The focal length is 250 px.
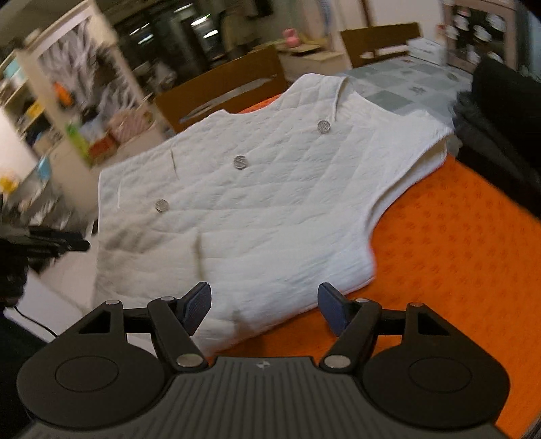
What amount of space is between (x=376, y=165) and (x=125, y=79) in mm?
2808

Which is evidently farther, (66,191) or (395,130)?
(66,191)

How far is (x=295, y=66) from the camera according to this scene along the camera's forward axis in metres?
2.911

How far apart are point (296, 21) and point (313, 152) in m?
3.676

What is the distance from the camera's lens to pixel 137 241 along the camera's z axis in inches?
11.38

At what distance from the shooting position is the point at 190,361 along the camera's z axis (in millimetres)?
57

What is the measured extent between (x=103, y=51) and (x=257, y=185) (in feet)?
8.885

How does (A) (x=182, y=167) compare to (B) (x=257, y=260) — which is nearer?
(B) (x=257, y=260)

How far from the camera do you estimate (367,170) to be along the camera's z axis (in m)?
0.254

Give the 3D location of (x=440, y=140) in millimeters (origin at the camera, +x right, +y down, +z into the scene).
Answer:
(218, -111, 251)

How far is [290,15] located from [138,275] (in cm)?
393.7

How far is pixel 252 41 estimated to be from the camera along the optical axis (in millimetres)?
3930

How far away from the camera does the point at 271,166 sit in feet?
1.013

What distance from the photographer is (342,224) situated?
221 mm

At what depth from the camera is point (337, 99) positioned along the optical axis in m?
0.375

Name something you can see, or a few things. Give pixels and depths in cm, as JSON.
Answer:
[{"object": "vest", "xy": [271, 203], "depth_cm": 26.8}]

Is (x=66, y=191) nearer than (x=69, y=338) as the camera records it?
No

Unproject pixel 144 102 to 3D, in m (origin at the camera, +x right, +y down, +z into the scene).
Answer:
(-1.286, -1.325, 2.183)
